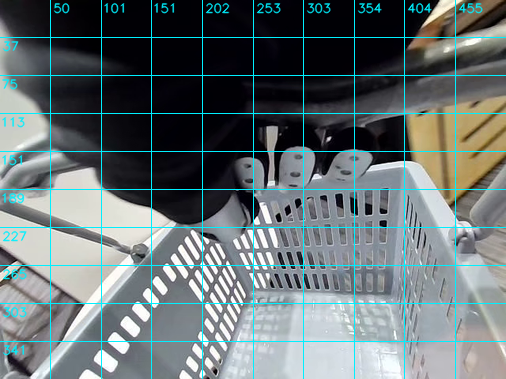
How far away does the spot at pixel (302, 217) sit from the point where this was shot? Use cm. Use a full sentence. The distance between the lens and the spot at pixel (302, 217) is 31.2 centimeters.
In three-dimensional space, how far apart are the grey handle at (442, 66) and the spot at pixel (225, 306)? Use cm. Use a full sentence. The distance of the grey handle at (442, 66) from the spot at pixel (225, 306) is about 35.5 centimeters.
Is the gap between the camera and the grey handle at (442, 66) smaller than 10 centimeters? yep
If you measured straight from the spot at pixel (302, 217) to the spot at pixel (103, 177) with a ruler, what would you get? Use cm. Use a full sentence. The spot at pixel (302, 217) and the spot at pixel (103, 177) sit about 27.2 centimeters from each other.
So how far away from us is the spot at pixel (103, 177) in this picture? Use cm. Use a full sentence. In this image, the depth of the spot at pixel (103, 177) is roughly 6.5 centimeters.
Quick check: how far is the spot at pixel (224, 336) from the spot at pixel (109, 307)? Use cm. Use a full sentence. The straight-line distance between the spot at pixel (224, 336) and the spot at pixel (109, 307) is 17.9 centimeters.
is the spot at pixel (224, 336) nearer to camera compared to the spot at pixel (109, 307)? nope
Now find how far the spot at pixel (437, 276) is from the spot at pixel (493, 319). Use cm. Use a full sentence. The vector from the spot at pixel (493, 319) to the spot at pixel (437, 276) has a length of 6.2 centimeters.
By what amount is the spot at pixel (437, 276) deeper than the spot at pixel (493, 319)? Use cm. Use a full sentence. The spot at pixel (437, 276) is farther from the camera than the spot at pixel (493, 319) by 5.9 centimeters.
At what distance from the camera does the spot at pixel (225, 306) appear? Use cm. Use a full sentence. Judging by eye, the spot at pixel (225, 306) is 34.6 centimeters from the camera.
